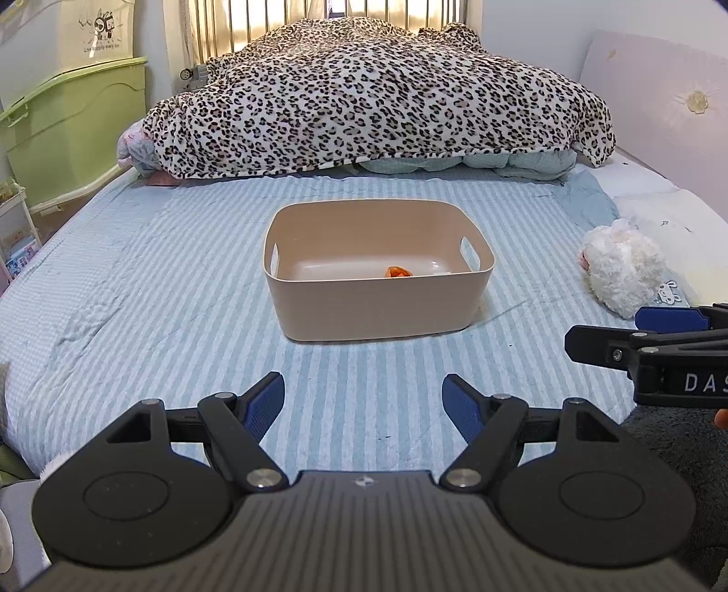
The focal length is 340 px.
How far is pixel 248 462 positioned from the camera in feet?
0.209

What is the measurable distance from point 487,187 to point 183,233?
747 mm

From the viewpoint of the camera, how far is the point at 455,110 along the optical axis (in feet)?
2.463

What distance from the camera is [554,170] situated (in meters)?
0.857

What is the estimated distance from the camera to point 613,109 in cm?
97.4

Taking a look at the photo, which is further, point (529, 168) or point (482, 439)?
point (529, 168)

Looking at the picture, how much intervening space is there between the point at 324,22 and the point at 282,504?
6.093 feet

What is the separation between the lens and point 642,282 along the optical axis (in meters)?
0.418

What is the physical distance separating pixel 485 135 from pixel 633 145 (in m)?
0.747

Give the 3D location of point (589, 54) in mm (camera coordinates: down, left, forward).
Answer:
(-1129, -1044, 1015)

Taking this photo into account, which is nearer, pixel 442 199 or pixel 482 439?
pixel 482 439

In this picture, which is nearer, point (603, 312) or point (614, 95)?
point (603, 312)

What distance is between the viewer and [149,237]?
644 mm

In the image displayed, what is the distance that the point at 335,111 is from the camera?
75.8cm

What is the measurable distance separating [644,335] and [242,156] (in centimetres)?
93.7

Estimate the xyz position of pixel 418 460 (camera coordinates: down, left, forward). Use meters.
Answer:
(0.170, -0.055, 0.323)

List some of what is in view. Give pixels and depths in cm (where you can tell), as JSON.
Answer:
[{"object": "pale headboard panel", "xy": [659, 100]}, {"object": "beige plastic bin", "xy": [377, 310], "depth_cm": 40.1}, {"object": "white fluffy toy", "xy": [624, 278], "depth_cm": 43.3}, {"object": "leopard-print blanket", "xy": [377, 100], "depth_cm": 74.3}]

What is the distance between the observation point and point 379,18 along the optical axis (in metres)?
1.485
